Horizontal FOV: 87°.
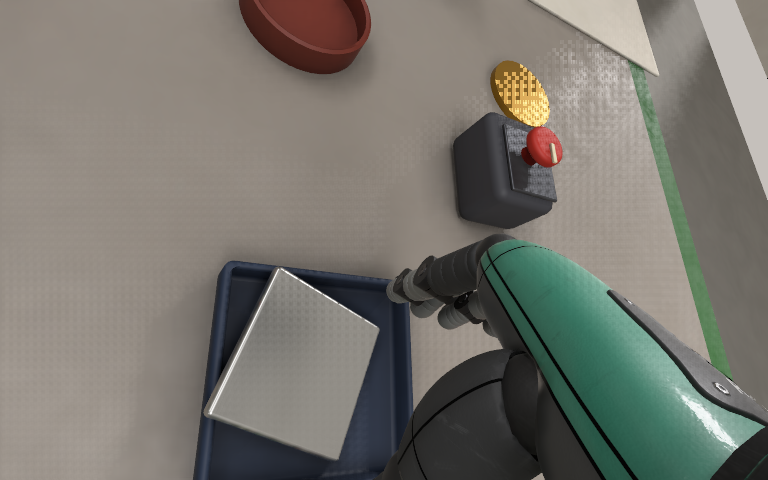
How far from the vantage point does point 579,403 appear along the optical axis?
2.99 inches

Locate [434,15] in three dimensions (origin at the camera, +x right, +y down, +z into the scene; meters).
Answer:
(0.057, -0.254, 0.463)

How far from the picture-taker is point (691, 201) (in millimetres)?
2662

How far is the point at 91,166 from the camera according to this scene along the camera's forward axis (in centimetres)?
24.6

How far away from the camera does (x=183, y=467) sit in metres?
0.224

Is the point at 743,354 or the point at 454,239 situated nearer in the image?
the point at 454,239

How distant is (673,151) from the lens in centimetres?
276.3

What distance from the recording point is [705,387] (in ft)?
0.239

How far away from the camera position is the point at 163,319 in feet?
0.789

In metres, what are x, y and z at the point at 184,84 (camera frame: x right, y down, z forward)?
(-0.142, -0.111, 0.291)

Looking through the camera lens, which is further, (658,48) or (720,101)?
(720,101)

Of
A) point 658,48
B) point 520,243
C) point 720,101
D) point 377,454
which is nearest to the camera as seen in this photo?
point 520,243

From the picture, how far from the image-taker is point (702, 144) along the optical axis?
10.049ft

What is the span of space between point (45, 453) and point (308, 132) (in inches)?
10.00

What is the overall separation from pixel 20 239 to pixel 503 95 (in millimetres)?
446

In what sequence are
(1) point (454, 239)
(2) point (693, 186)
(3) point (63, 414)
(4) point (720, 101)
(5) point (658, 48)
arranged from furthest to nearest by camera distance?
(4) point (720, 101) > (5) point (658, 48) > (2) point (693, 186) > (1) point (454, 239) > (3) point (63, 414)

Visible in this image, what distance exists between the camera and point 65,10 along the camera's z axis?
266 millimetres

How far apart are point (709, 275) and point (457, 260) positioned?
9.917 feet

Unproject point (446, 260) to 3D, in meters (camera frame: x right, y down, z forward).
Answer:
(0.025, 0.008, 0.163)

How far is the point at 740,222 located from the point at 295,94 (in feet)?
12.256

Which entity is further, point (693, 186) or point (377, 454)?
point (693, 186)

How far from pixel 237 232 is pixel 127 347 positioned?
0.093m

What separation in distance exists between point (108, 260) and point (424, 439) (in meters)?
0.220
